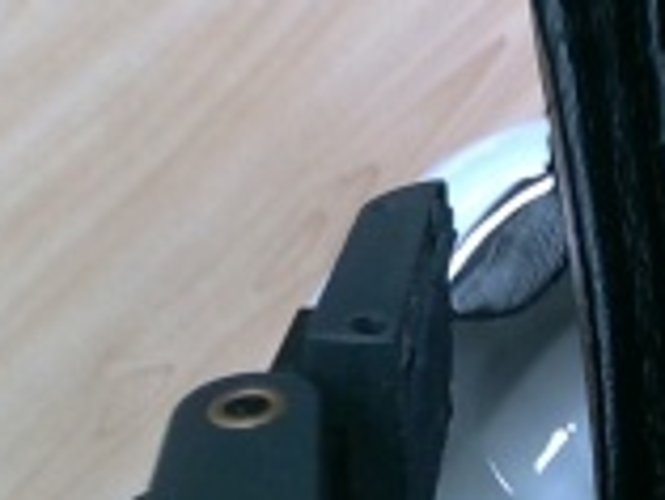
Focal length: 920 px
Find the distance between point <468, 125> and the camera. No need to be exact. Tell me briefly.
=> Maybe 33 cm.
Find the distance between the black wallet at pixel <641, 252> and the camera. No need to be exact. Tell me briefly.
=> Maybe 9 cm.
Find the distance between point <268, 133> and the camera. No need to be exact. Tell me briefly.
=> Maybe 35 cm.
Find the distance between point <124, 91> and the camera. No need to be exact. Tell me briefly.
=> Maybe 36 cm.
